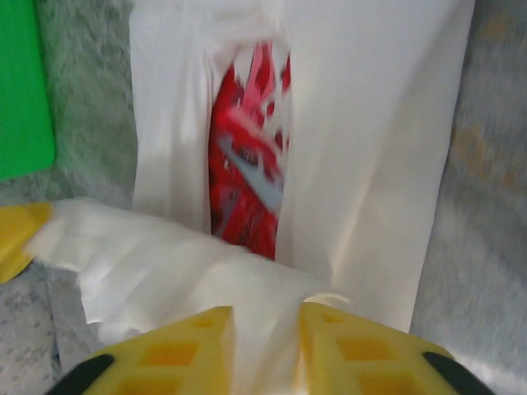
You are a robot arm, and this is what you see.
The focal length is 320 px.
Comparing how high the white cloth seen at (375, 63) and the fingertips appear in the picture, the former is higher.
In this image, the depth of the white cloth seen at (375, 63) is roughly 0.14 metres.
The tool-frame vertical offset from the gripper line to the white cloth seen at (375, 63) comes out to 0.07 metres up.
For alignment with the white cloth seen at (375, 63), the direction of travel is right.
